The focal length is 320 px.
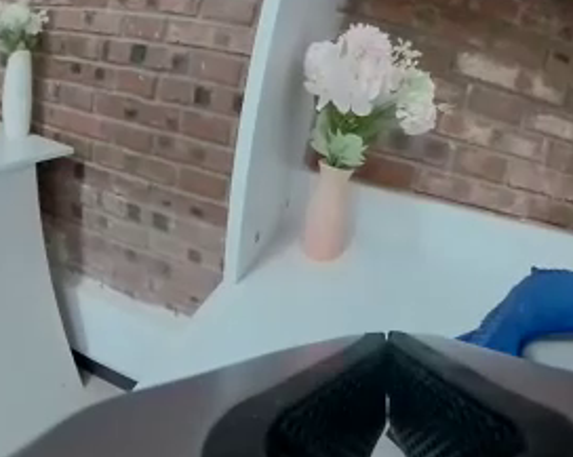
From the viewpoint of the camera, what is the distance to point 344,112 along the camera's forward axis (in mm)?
288

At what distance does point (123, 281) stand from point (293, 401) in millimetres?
945

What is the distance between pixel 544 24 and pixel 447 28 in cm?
19.2

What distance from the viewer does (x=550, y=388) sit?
5.6 cm

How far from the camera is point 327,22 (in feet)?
1.30

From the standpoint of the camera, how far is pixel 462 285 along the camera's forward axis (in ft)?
1.38

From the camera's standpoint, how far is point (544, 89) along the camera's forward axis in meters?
0.42

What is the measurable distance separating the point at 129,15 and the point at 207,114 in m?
0.29

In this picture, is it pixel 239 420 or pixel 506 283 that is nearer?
pixel 239 420

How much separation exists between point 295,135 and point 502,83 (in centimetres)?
39.0

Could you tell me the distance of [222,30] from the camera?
55.5cm

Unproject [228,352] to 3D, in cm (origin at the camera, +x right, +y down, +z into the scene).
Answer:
(-5.4, 11.0, 29.0)

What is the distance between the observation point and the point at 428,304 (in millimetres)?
376

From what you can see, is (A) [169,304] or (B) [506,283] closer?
(B) [506,283]

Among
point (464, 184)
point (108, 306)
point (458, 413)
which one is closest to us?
point (458, 413)

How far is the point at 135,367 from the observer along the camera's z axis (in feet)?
3.41

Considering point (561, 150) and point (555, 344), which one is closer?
point (555, 344)

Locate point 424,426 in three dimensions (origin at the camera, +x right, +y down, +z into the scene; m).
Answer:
(0.037, 0.061, 0.083)

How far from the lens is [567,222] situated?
49.9cm

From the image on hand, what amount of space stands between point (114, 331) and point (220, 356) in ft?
2.89

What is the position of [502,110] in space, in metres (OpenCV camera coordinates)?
(0.386, -0.211, 0.460)

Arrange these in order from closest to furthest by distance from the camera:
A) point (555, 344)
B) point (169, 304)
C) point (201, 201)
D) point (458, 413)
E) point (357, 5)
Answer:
1. point (458, 413)
2. point (555, 344)
3. point (357, 5)
4. point (201, 201)
5. point (169, 304)

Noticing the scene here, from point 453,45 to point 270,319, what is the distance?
52.2 cm
